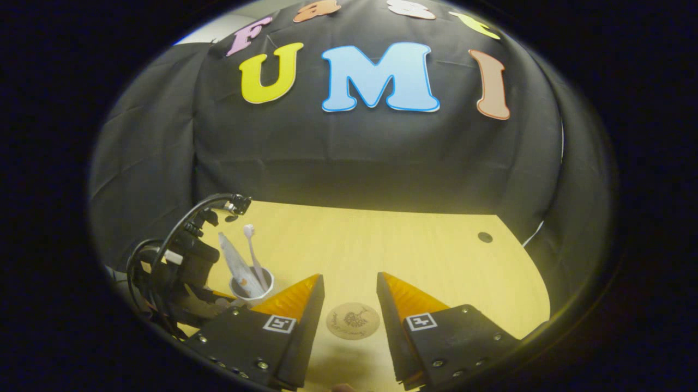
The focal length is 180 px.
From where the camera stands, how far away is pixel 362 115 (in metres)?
0.493

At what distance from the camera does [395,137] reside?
49.6cm

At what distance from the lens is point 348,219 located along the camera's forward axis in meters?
0.545

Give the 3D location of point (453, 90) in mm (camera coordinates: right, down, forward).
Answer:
(308, -375, 351)

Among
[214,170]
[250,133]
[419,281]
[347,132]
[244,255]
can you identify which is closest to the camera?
[419,281]

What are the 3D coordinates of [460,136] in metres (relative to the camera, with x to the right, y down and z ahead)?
(0.336, -0.225, 0.427)

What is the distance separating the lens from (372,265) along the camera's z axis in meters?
0.366

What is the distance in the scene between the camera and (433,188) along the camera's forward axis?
21.32 inches

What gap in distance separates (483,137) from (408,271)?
0.501 m

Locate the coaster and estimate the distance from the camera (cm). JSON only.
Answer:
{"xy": [353, 321], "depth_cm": 23.4}

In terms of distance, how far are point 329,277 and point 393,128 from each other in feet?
1.616

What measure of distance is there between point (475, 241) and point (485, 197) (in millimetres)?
212

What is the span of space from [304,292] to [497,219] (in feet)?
2.302

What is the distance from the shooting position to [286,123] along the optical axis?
56.3cm

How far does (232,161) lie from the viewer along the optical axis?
0.666 metres

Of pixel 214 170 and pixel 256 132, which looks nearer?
pixel 256 132

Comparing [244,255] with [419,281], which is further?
[244,255]

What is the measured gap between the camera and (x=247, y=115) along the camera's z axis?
22.12 inches

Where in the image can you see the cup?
(252,288)
